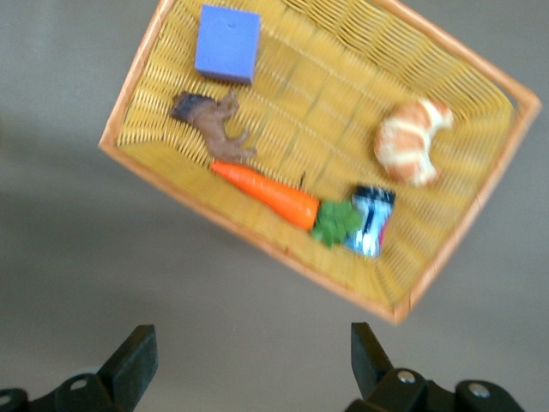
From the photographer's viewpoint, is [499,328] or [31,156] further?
[499,328]

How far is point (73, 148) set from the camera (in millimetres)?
401

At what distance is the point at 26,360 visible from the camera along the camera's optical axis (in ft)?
1.41

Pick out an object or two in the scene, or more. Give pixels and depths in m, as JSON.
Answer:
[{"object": "purple cube", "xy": [227, 43], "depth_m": 0.331}, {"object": "small dark packet", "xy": [370, 221], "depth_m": 0.375}, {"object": "tray", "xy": [138, 103], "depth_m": 0.349}, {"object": "croissant", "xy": [413, 142], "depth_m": 0.360}, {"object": "carrot", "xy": [269, 196], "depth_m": 0.391}]

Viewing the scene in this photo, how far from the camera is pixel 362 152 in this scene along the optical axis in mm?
407

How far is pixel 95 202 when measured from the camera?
408 mm

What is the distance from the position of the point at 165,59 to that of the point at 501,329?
1.729ft

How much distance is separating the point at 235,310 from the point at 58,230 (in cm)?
24.2

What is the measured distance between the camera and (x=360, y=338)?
132mm

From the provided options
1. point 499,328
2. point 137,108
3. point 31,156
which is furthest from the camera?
point 499,328

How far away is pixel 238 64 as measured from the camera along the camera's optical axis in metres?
0.34

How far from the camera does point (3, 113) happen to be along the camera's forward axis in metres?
0.40

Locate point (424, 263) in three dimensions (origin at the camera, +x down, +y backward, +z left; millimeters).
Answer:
(64, -378, -169)

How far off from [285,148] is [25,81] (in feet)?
1.05

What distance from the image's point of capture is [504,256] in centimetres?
42.1

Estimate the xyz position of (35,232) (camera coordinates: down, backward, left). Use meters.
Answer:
(0.031, -0.411, 0.301)

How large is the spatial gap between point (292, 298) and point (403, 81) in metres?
0.30

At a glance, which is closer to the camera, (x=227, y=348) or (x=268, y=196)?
(x=268, y=196)
